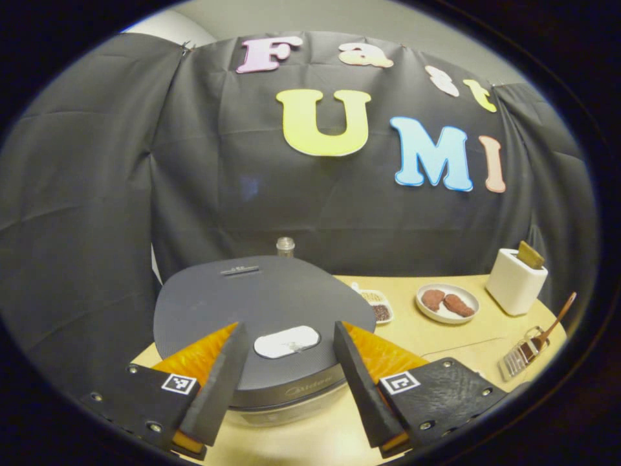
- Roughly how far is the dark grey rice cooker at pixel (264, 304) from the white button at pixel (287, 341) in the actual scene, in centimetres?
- 5.5 centimetres
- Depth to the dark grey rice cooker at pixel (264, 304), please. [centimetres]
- 18.3 centimetres
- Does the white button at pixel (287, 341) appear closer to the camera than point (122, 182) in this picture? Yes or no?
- Yes
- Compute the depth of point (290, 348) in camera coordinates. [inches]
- 5.1 inches
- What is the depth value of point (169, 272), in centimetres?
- 73.5 centimetres
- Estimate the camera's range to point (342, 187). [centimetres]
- 68.9 centimetres
